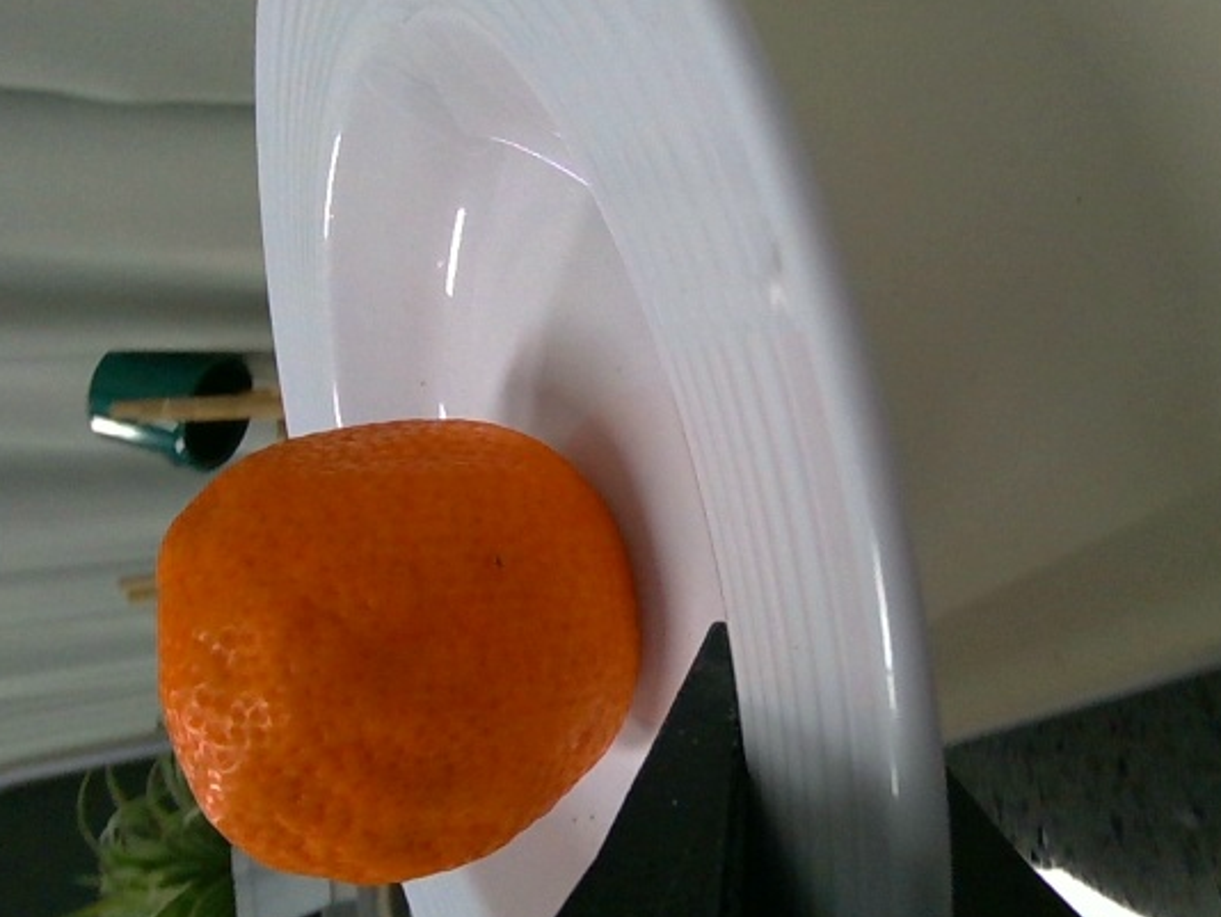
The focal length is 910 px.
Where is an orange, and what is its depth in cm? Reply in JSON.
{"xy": [398, 627], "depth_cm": 12.0}
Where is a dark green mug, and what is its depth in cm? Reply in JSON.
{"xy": [129, 376], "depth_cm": 49.2}
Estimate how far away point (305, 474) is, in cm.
12.9
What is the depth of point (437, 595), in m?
0.124
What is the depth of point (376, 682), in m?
0.117
